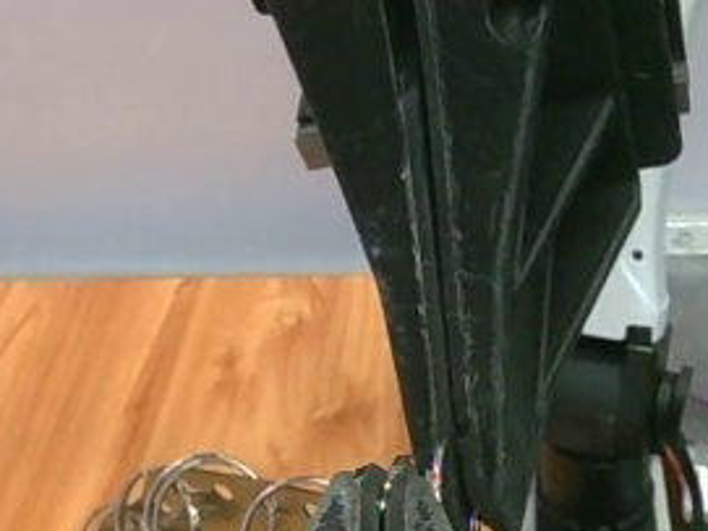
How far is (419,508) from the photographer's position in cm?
13.3

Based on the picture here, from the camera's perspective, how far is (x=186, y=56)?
0.869m

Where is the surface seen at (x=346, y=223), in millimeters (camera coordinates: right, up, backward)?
(-6, 33, -945)

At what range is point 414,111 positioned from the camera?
17.2 centimetres

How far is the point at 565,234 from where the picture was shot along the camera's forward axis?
0.204 metres

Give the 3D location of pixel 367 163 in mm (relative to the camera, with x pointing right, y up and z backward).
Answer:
(2, 15, -176)

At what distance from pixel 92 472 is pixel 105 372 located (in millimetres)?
98

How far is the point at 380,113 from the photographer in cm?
17.4

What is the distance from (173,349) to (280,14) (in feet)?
2.215

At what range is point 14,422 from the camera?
784 mm

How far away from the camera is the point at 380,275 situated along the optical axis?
17.7 centimetres

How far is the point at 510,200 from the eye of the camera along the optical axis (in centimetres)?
16.9

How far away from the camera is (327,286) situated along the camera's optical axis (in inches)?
34.41

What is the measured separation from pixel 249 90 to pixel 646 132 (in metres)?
0.692

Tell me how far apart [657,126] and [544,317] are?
0.047 metres

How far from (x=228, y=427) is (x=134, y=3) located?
0.321 metres

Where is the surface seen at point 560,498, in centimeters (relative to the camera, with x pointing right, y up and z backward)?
(11.7, -13.1, -62.5)
